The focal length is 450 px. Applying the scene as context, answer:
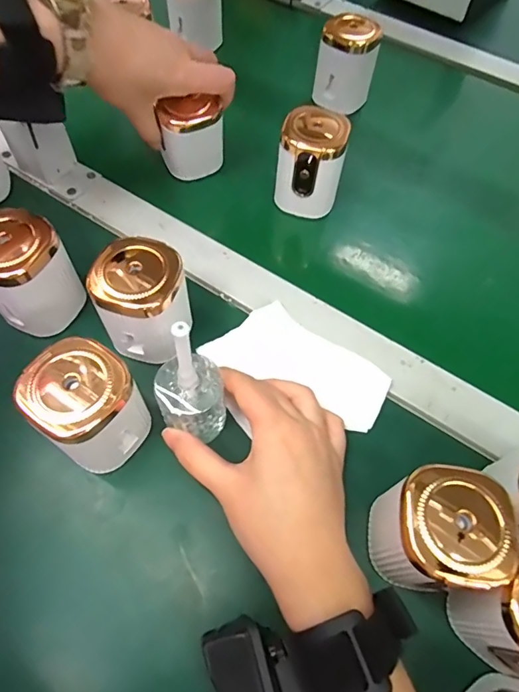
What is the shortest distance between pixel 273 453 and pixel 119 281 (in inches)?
6.17

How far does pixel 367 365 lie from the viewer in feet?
1.067

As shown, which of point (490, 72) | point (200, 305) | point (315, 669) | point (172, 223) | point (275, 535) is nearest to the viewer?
point (315, 669)

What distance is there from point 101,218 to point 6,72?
0.448ft

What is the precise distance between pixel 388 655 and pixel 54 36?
0.376m

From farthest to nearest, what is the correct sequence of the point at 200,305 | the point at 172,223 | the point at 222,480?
1. the point at 172,223
2. the point at 200,305
3. the point at 222,480

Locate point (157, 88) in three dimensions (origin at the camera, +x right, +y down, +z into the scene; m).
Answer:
(-0.077, -0.194, 0.338)

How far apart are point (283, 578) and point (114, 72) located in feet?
1.084

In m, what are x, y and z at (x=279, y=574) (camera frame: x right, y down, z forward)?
(0.010, 0.112, 0.221)

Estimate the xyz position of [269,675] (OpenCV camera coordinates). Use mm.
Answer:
(5, 154, 211)

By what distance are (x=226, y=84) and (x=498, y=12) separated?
0.558 meters

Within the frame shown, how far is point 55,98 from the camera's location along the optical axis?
31.2 cm

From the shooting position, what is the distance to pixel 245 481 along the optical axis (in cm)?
24.1

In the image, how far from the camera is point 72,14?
0.873ft

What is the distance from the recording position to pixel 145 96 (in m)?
0.338

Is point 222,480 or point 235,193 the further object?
point 235,193

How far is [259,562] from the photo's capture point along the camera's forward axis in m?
0.228

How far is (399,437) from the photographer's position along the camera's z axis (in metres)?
0.300

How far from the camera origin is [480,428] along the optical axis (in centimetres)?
30.9

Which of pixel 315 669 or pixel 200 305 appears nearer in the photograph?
pixel 315 669

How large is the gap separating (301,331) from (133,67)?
0.220 m

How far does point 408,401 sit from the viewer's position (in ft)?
1.033
